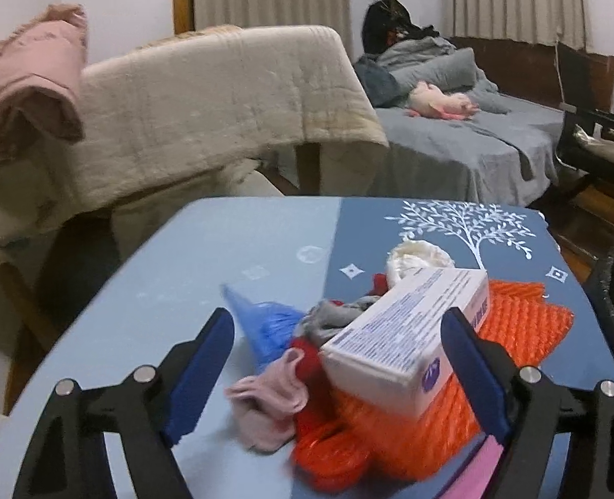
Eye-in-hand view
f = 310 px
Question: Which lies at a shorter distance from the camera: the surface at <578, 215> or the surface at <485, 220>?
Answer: the surface at <485, 220>

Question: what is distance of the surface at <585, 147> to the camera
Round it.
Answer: 89 cm

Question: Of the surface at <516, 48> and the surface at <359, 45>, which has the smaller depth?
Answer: the surface at <516, 48>

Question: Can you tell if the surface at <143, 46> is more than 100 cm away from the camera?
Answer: no

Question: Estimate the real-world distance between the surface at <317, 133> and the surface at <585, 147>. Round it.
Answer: 122 cm

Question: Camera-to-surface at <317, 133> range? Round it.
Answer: 65 cm

